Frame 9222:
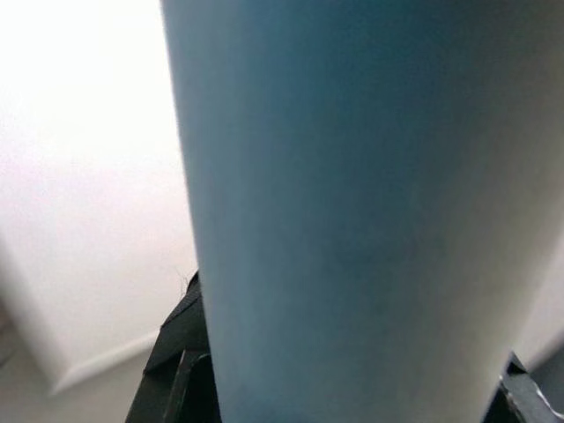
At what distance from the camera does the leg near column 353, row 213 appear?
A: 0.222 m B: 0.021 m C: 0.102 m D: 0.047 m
D
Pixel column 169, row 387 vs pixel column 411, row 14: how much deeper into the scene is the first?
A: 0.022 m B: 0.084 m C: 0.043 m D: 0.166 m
A
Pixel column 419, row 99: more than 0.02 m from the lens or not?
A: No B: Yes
B
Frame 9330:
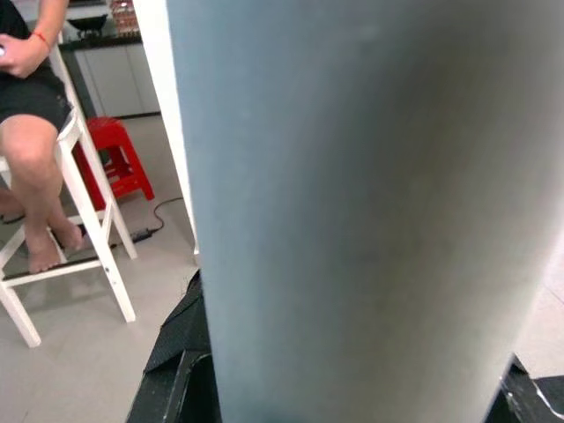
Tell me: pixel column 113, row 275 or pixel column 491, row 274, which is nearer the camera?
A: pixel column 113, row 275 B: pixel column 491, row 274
B
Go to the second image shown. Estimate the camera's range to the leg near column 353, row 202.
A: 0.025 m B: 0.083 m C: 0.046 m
C
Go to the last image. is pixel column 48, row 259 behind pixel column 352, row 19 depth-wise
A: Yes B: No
A
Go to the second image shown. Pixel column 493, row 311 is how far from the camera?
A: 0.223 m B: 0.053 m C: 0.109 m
B
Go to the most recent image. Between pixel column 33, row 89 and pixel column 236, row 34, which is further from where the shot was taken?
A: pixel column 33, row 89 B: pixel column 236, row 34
A
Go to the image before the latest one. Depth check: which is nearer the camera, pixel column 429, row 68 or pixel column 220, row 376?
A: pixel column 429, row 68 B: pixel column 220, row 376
A
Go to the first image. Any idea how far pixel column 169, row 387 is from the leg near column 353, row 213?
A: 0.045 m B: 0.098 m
A
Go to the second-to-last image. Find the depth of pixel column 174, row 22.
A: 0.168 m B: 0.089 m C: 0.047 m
C
